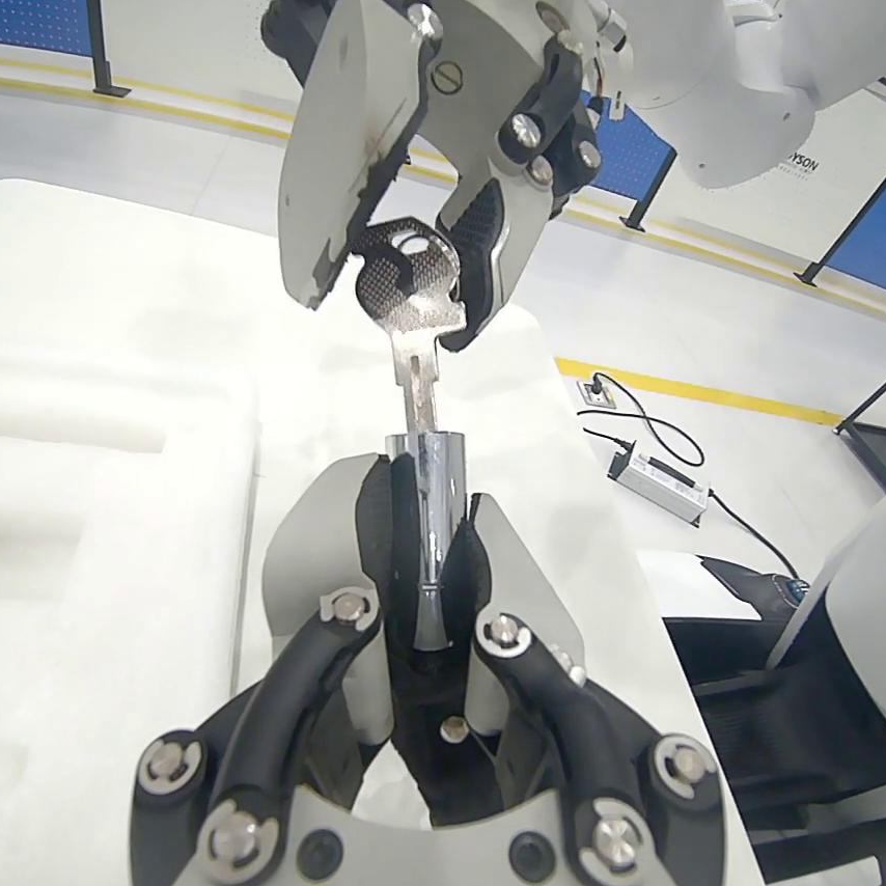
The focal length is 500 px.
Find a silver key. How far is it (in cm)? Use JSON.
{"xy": [411, 267], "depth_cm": 10.5}
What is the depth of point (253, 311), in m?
0.446
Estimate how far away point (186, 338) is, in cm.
39.6
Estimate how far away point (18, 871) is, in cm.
16.1
